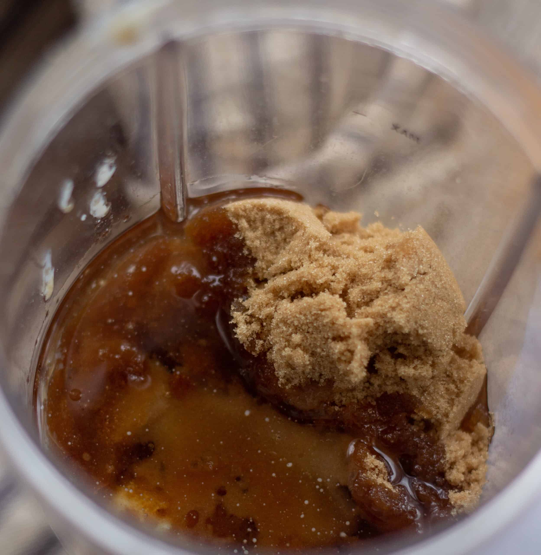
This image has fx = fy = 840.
1. Is point (221, 132) further away from the camera than point (328, 250)?
yes
2. What distance separates the brown sugar clump from the camera? Report lengths in centimeters. Tell me briefly.
About 14.3 centimeters from the camera.
3. How far apart are point (221, 132) and the brown sugar clump seen at (363, 320) in real space, point to point? Report lengths in centimeters. Tell me briefly.
About 6.1 centimeters apart.
4. 7 centimeters — is point (133, 182) closer than that to the camera?
no
5. So how far away from us is point (276, 223) in this picture? Report lengths in centimeters. Answer in a sentence.
It's about 16.1 centimeters away.
